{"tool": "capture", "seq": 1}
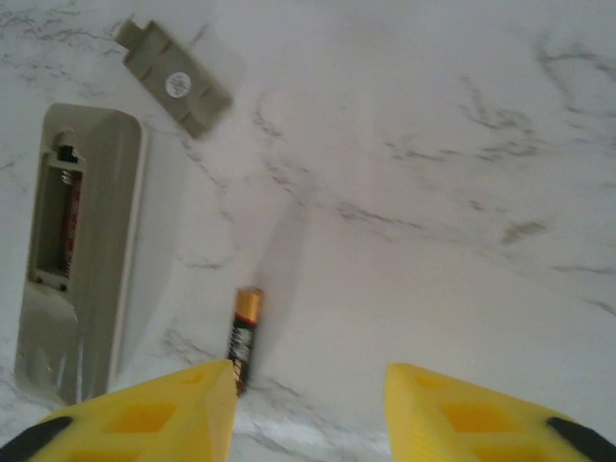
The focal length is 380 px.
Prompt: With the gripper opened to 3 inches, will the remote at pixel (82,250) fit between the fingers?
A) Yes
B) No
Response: A) Yes

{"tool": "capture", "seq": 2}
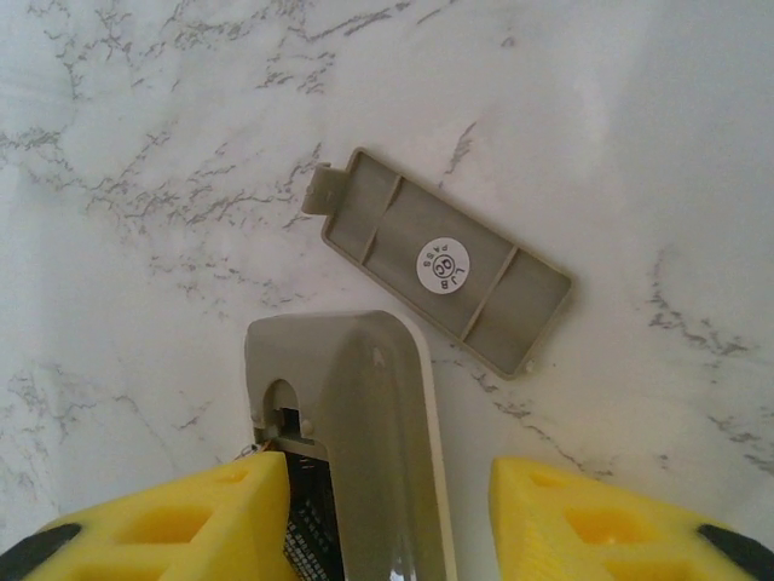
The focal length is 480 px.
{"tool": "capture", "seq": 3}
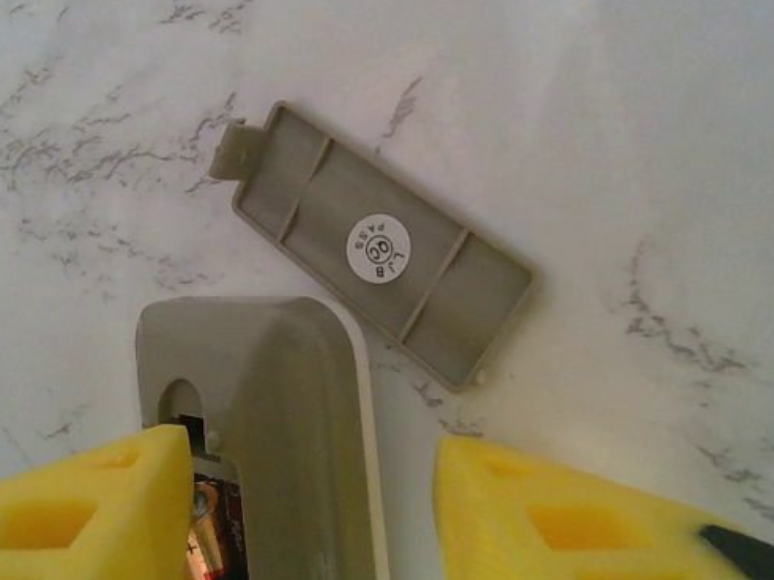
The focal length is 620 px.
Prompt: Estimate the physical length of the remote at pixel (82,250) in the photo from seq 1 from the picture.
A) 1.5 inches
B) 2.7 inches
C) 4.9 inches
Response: C) 4.9 inches

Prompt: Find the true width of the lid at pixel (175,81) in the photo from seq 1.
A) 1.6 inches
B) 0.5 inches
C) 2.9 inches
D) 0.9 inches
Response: D) 0.9 inches

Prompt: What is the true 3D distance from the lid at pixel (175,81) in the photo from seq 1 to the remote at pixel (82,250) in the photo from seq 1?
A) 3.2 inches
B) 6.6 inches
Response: A) 3.2 inches

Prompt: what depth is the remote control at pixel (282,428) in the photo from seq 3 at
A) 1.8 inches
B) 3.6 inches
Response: B) 3.6 inches

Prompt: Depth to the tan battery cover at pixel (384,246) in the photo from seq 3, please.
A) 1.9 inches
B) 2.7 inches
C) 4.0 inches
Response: C) 4.0 inches

